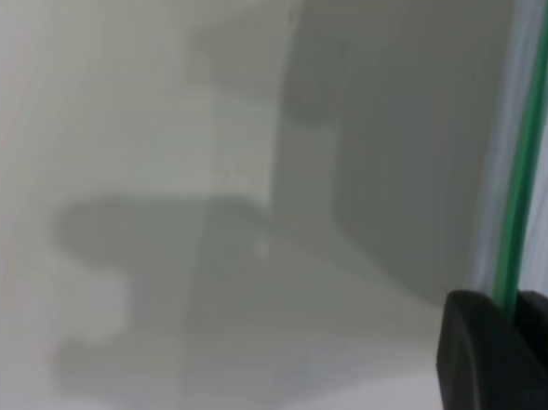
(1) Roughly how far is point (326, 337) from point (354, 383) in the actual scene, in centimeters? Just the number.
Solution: 2.8
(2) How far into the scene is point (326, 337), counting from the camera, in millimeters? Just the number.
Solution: 283
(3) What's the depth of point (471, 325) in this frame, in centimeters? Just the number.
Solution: 10.9
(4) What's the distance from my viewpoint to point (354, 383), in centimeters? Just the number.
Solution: 28.7
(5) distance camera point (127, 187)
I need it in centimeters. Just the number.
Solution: 26.7
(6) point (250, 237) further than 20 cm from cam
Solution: yes
